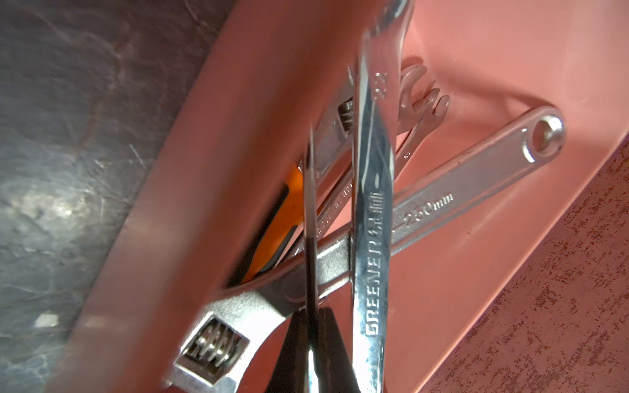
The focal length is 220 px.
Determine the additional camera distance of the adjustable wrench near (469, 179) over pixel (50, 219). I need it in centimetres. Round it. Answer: 3 centimeters.
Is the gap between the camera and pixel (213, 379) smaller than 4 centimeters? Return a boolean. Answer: False
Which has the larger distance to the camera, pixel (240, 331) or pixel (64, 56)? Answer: Pixel (240, 331).
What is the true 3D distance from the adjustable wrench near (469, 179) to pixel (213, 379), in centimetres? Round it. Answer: 14 centimeters.
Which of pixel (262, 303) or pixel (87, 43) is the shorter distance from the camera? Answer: Pixel (87, 43).
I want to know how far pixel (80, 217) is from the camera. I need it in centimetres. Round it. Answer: 8 centimeters.
